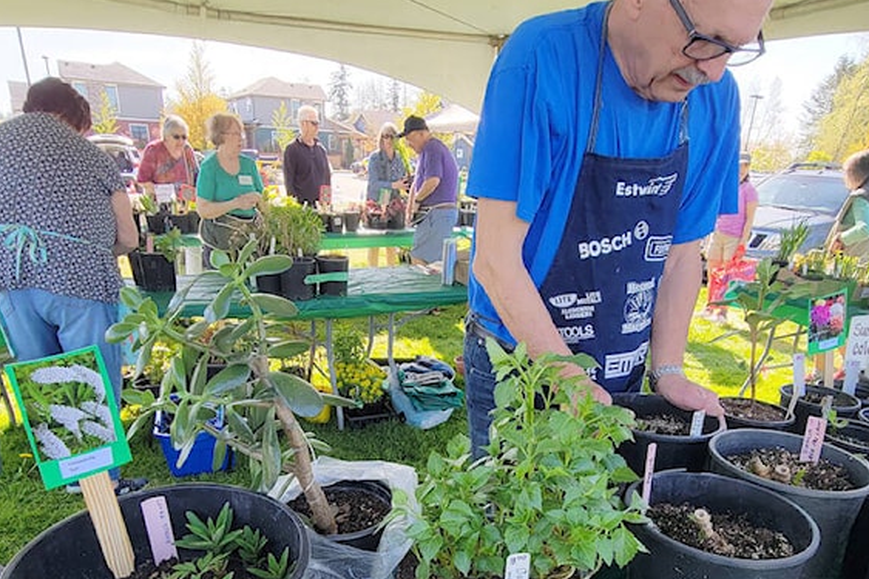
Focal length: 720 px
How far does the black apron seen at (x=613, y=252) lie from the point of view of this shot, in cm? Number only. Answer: 128.3
